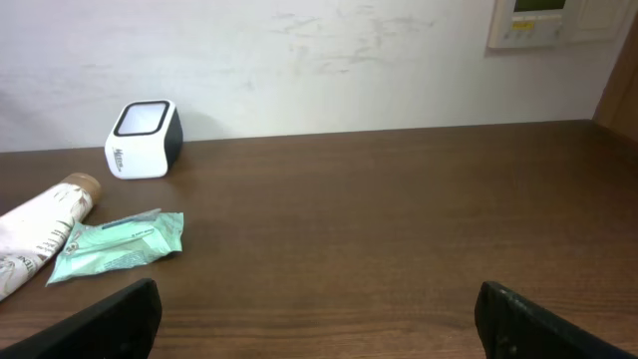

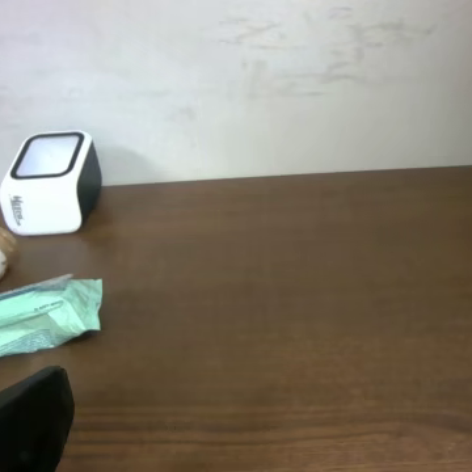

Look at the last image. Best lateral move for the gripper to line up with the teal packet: left.
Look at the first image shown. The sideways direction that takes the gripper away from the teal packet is right.
